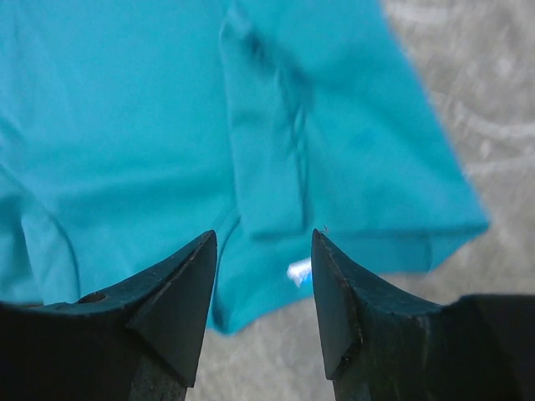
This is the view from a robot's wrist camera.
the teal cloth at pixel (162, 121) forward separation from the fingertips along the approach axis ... 12.8 cm
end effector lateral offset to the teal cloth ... 8.3 cm left
